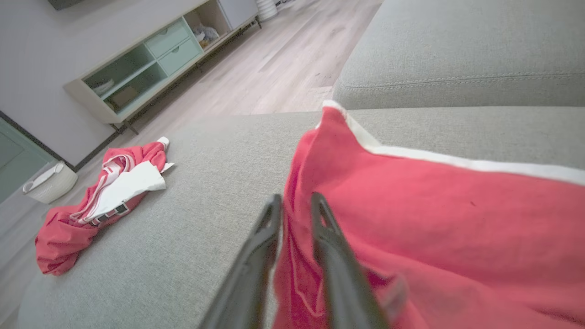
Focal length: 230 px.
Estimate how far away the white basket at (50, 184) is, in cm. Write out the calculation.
True size ≈ 19.2 cm
Endpoints: (43, 173), (59, 197)
Size in pixels = √((59 − 43)² + (197 − 173)²) = 29 px
Distance = focal length × true size ÷ size in pixels = 230 × 19.2 ÷ 29 = 152.3 cm
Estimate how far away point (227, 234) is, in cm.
23.7
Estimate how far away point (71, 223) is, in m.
0.32
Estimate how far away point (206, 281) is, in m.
0.21
